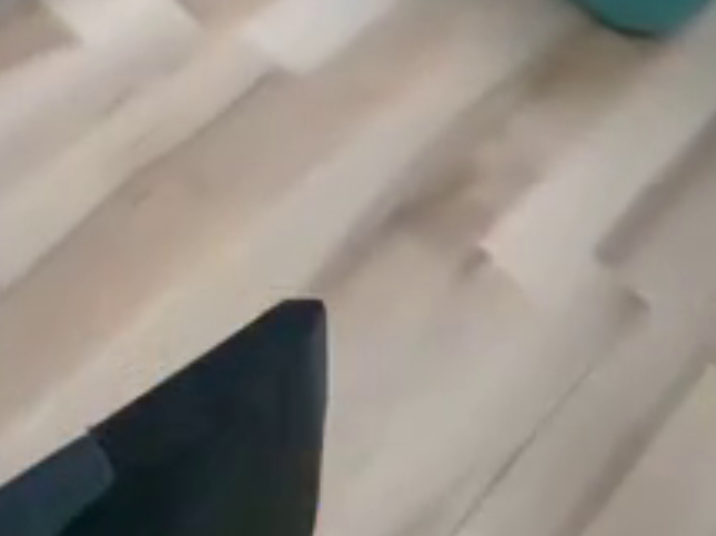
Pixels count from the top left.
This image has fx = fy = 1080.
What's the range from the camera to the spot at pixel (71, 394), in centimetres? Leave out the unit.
50.3
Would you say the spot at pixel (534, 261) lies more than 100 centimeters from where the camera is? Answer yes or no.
no
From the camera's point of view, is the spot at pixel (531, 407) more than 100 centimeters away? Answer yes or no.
no
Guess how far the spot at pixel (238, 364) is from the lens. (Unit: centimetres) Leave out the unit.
9.1
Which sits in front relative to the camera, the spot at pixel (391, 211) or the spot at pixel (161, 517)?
spot at pixel (161, 517)
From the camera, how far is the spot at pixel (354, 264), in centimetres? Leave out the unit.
55.0
